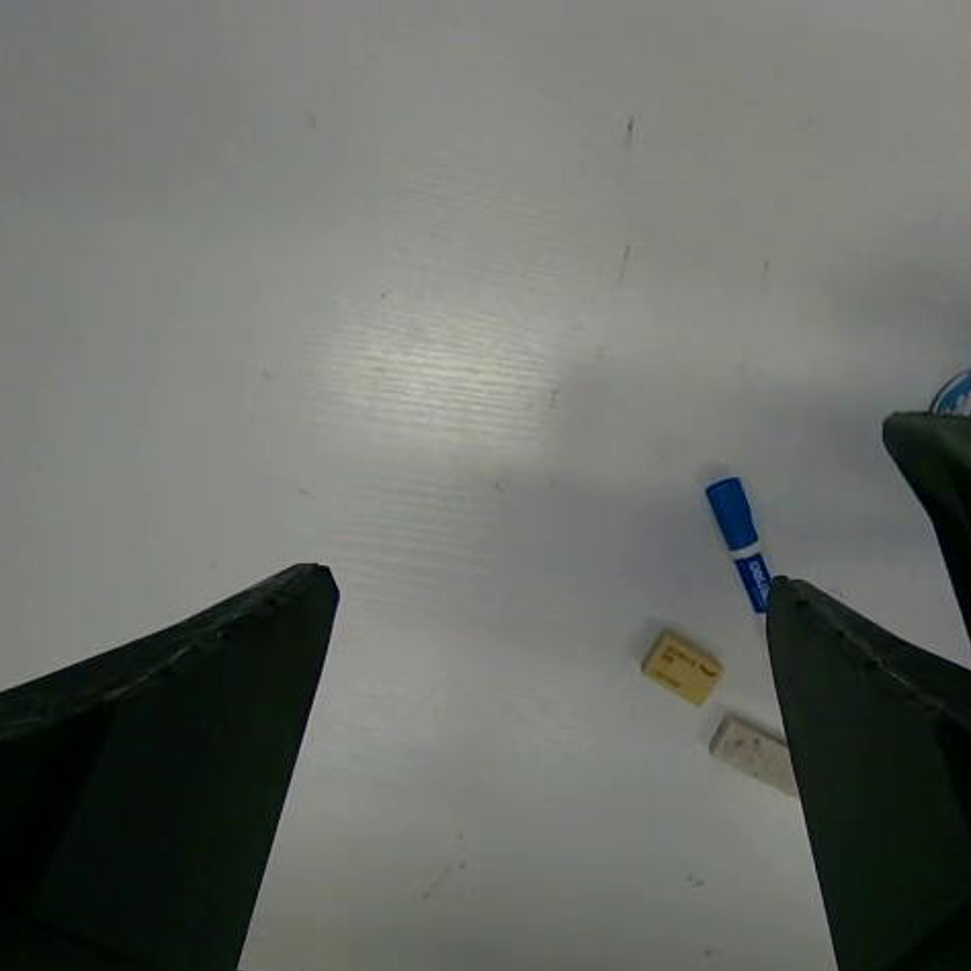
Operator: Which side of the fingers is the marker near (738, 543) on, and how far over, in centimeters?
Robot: Should be 7.8 centimeters right.
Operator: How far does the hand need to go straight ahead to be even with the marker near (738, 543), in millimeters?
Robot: Close to 137 millimeters.
